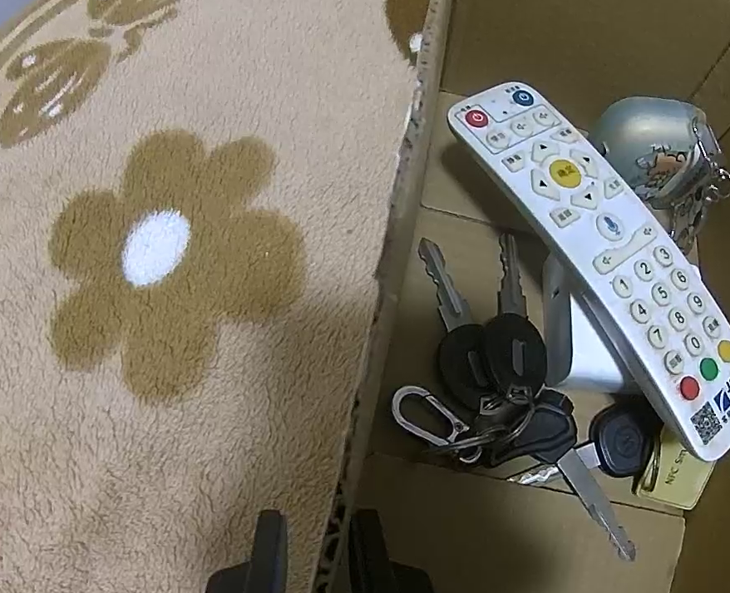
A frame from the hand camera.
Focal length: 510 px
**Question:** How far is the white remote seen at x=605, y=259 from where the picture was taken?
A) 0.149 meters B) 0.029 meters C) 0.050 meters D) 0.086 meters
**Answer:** A)

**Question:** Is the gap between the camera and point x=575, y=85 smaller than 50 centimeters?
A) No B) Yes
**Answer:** B)

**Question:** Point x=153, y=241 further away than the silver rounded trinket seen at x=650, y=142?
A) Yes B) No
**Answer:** A)

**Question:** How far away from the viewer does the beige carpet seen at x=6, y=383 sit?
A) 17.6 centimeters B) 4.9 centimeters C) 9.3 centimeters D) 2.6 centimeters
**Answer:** A)

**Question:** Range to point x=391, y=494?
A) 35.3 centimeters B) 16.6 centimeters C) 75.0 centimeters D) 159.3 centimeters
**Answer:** B)

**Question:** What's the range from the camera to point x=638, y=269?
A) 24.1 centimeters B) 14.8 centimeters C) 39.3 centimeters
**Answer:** B)

